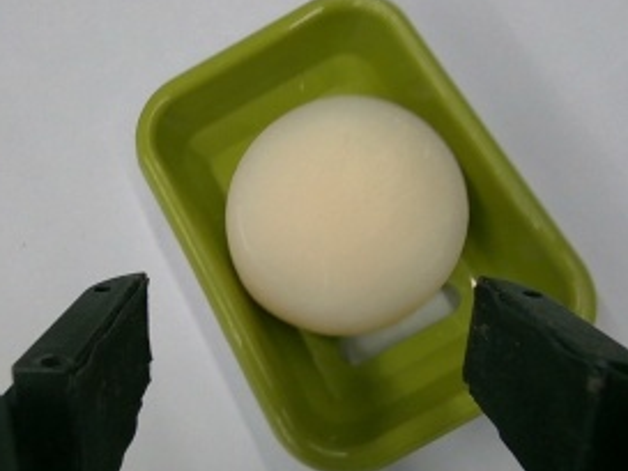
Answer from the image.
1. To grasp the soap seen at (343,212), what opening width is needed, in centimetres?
6.5 cm.
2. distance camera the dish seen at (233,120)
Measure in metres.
0.171 m.
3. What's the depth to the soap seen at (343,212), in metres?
0.129 m.
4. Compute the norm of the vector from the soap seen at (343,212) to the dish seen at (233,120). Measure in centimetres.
6.3 cm.
